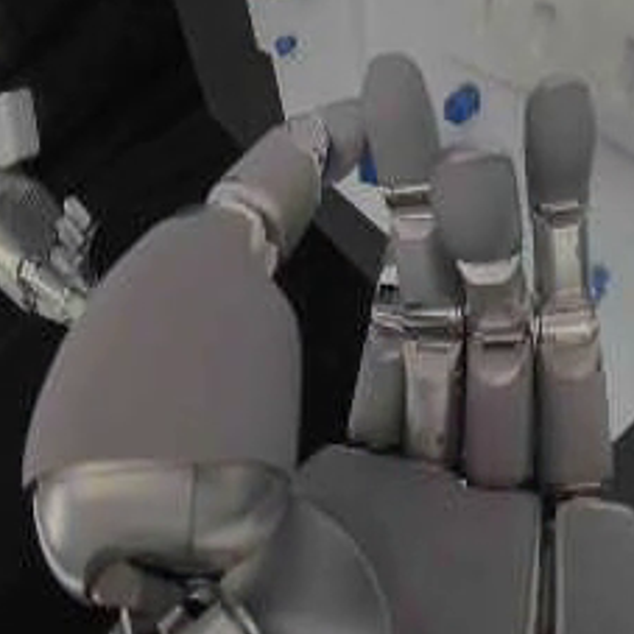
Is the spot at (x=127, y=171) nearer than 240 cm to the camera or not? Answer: yep
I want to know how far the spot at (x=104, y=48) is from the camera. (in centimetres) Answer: approximately 87 cm
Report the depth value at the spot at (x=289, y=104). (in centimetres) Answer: approximately 31 cm
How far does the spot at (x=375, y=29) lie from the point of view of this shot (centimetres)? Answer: approximately 18 cm
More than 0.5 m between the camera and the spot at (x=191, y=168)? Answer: yep
